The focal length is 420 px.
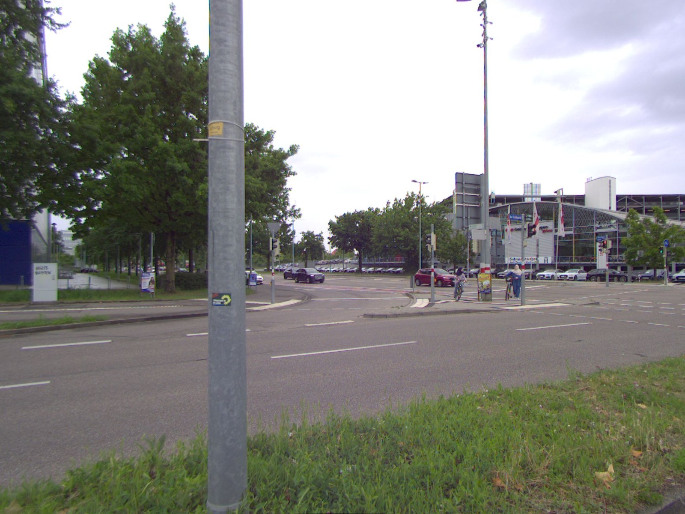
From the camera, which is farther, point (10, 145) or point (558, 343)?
point (10, 145)

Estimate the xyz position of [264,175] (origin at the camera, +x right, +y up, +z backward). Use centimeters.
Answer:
(-481, 481, -2602)

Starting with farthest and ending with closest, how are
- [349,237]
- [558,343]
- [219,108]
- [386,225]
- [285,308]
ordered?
[349,237] → [386,225] → [285,308] → [558,343] → [219,108]

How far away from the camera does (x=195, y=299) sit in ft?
62.3

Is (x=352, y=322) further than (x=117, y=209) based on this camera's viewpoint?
No

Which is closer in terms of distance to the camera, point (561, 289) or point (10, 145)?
point (10, 145)

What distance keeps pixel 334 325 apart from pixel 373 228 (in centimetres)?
5419

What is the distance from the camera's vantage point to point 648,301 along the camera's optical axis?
1756cm

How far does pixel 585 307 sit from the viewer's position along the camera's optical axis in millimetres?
14847

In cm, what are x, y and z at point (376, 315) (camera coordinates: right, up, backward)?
(100, -162, -1216)

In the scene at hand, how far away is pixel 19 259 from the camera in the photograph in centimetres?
3165

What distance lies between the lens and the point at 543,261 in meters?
66.4

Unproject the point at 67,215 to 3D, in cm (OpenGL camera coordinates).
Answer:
(-1429, 209, -2203)

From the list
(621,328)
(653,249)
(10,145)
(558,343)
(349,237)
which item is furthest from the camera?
(349,237)

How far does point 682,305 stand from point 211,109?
62.6 ft

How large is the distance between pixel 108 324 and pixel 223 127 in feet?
35.8

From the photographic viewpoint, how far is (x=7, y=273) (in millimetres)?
31227

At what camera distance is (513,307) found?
1440 cm

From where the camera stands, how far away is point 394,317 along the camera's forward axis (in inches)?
467

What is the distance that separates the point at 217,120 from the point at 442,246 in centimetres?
5728

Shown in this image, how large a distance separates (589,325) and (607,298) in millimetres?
10071

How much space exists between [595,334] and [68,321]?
12.8 meters

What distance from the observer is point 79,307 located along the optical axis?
563 inches
